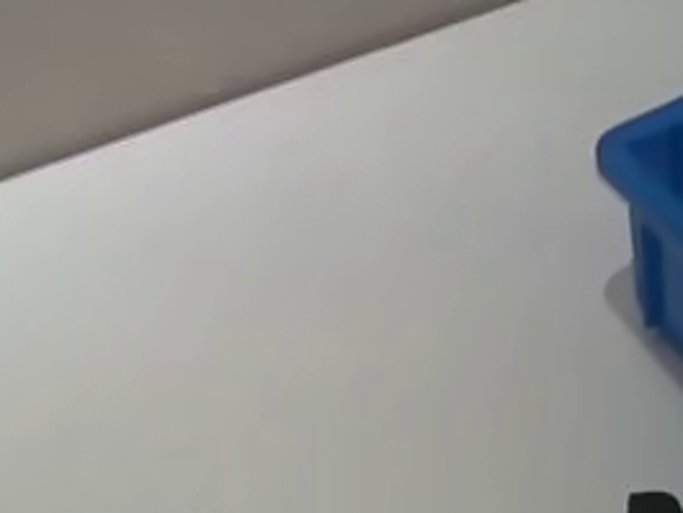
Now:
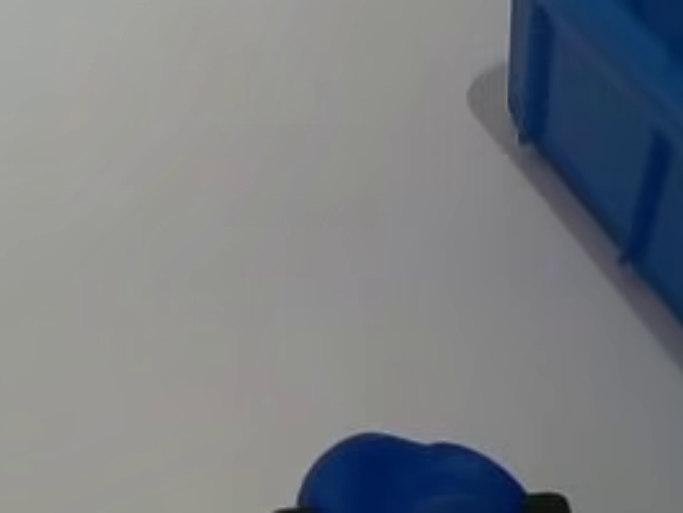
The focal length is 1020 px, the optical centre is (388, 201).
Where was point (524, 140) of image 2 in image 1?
[649, 325]
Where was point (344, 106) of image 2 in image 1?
[505, 304]
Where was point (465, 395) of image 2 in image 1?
out of view
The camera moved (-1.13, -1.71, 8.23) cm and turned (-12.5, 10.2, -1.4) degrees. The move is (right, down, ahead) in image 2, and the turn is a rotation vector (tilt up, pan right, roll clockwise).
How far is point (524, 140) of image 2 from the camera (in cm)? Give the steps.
Match in image 1: (649, 325)
Lens distortion: small
Corrected for the turn = (649, 325) rotated by (12.5, -10.2, 1.4) degrees = (461, 105)
Parallax in x = 461 − 524 = -63 px
Pixels from centre = 461 − 388 = 73 px
Depth = (focal length × move right − pixels from centre × move ahead) ÷ parallax = (1020 × (-1.13) − 73 × 8.23) ÷ (-63) = (-1152.6 − 600.79) ÷ (-63) = -1753.39 ÷ (-63) = 27.8 cm
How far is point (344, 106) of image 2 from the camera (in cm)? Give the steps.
Match in image 1: (505, 304)
Lens distortion: small
Corrected for the turn = (505, 304) rotated by (12.5, -10.2, 1.4) degrees = (322, 81)
Parallax in y = 81 − 106 = -25 px
Pixels from centre = 81 − 201 = -120 px
Depth = (focal length × move down − pixels from centre × move ahead) ÷ parallax = (1020 × (-1.71) − (-120) × 8.23) ÷ (-25) = (-1744.2 − (-987.6)) ÷ (-25) = -756.6 ÷ (-25) = 30.3 cm
